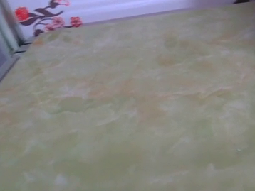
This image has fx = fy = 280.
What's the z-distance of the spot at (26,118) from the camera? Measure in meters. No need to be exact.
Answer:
0.30 meters
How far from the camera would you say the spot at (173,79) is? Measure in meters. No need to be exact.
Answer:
0.30 meters
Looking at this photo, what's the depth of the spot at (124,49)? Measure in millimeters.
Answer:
378 millimeters
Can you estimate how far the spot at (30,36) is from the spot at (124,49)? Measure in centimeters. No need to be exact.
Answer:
24 centimeters
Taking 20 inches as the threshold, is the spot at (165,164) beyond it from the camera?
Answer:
No
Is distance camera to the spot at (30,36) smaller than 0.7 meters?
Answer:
Yes
